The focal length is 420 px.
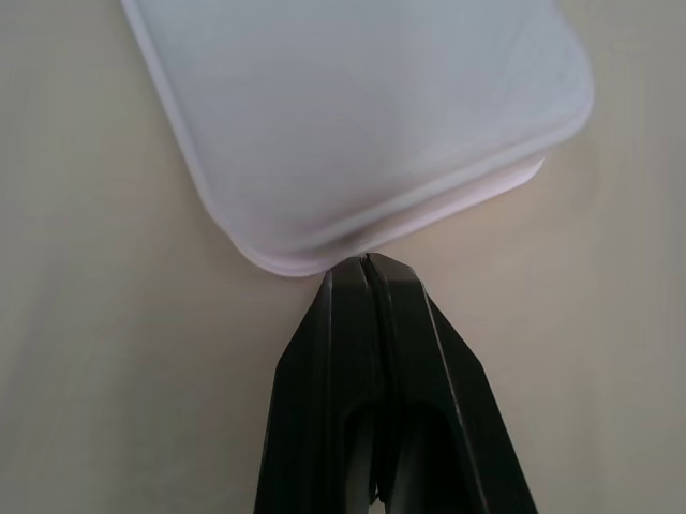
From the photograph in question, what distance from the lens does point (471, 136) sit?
3.84 inches

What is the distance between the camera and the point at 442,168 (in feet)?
0.310

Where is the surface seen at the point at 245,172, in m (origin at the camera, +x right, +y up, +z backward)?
(-0.021, 0.019, -0.096)

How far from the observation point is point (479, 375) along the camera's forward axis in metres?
0.062

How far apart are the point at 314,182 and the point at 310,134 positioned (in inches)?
0.50

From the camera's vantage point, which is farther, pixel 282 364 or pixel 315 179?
pixel 315 179

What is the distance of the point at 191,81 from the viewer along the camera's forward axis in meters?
0.104

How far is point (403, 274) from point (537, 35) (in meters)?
0.079

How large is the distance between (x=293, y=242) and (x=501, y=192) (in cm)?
5.7

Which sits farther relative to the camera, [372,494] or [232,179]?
[232,179]

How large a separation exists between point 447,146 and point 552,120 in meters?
0.030

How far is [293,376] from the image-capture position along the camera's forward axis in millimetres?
62

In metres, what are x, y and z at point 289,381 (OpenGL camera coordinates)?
(-0.007, -0.018, -0.061)

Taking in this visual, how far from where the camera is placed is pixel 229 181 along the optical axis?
9.6cm

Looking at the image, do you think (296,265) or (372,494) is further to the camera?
(296,265)

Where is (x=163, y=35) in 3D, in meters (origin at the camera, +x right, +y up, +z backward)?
(-0.046, 0.059, -0.111)

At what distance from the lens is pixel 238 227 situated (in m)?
0.095

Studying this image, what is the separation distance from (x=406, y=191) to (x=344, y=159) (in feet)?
0.051

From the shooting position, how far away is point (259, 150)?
9.7 centimetres

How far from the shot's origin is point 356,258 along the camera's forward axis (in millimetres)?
77

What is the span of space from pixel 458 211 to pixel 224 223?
0.059 meters
